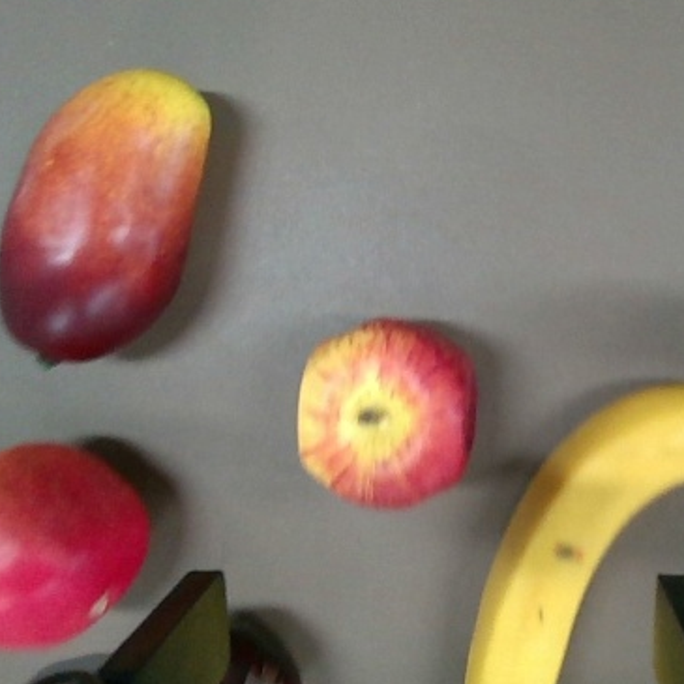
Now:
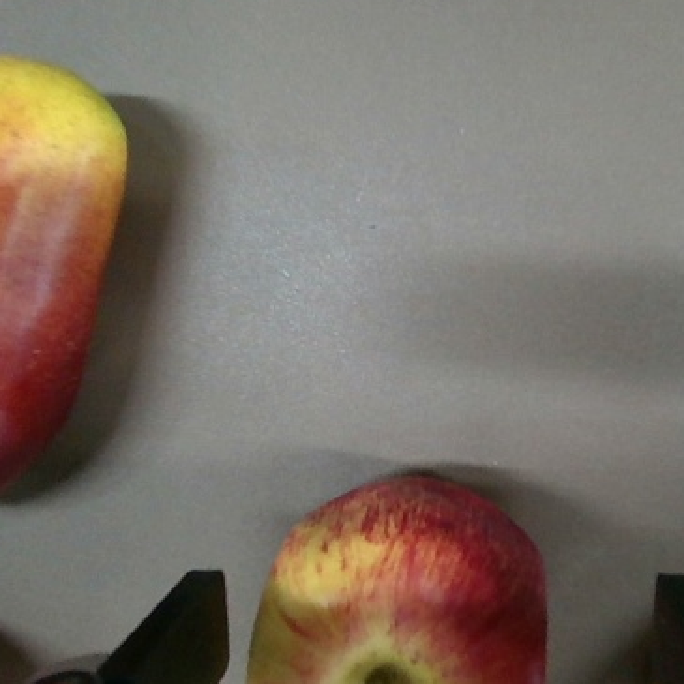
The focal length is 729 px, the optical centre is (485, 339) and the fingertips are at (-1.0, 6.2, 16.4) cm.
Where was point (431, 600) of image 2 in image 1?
[399, 359]
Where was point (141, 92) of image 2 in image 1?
[215, 89]
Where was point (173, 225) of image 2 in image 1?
[237, 173]
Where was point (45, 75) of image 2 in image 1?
[167, 79]
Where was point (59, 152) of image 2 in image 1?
[175, 124]
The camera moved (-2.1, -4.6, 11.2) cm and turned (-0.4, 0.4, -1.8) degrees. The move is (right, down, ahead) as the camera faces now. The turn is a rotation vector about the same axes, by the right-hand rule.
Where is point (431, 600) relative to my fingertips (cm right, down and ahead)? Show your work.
Match in image 1: (399, 359)
Lens distortion: small
With the camera's turn undone = (399, 359) rotated by (0.4, -0.4, 1.8) degrees = (393, 351)
Disparity in y = 351 - 600 = -249 px
Pixels from centre = 351 - 339 = 12 px
Depth = (focal length * move down - pixels from centre * move ahead) / disparity = (729 * (-4.6) - 12 * 11.2) / (-249) = (-3353.4 - 134.4) / (-249) = -3487.8 / (-249) = 14.0 cm
Right of the camera = (x - centre x) * depth / focal length = (431 - 485) * 14.0 / 729 = -1.0 cm
Down from the camera = (y - centre y) * depth / focal length = (600 - 339) * 14.0 / 729 = 5.0 cm
From the fingertips = (right, down, depth) - fingertips = (-1.0, 5.0, 14.0) - (-1.0, 6.2, 16.4) = (0.0, -1.2, -2.4) cm
If I closed now, would that point be between the fingertips? maybe
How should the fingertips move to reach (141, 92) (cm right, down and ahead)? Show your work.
Match in image 1: (215, 89)
Lens distortion: small
With the camera's turn undone = (215, 89) rotated by (0.4, -0.4, 1.8) degrees = (217, 74)
Disparity in x = 217 - 141 = 76 px
Pixels from centre = 217 - 485 = -268 px
Depth = (focal length * move right - pixels from centre * move ahead) / disparity = (729 * (-2.1) - (-268) * 11.2) / 76 = (-1530.9 - (-3001.6)) / 76 = 1470.7 / 76 = 19.4 cm
Right of the camera = (x - centre x) * depth / focal length = (141 - 485) * 19.4 / 729 = -9.2 cm
Down from the camera = (y - centre y) * depth / focal length = (92 - 339) * 19.4 / 729 = -6.6 cm
From the fingertips = (right, down, depth) - fingertips = (-9.2, -6.6, 19.4) - (-1.0, 6.2, 16.4) = (-8.2, -12.8, 3.0) cm
If I closed now, would that point be between the fingertips? no
